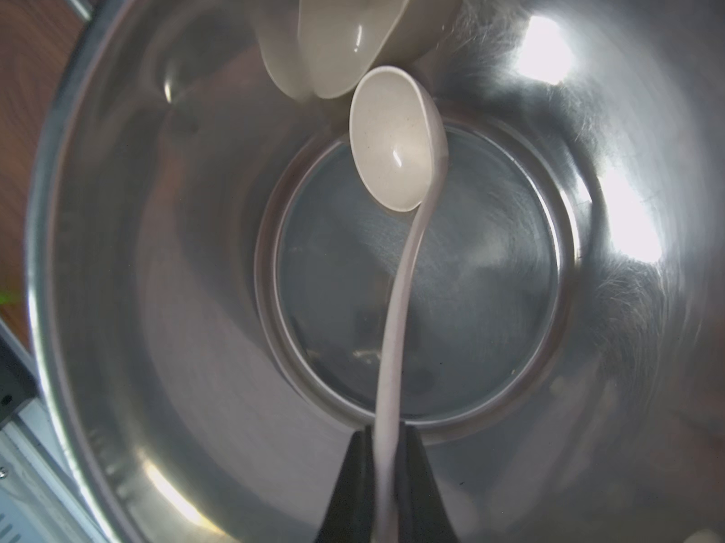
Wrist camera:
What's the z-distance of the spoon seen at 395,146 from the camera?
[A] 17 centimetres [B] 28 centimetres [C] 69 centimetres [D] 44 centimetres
A
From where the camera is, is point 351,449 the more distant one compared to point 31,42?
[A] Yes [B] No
B
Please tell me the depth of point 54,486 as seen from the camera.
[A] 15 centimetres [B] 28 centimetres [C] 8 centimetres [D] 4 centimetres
B
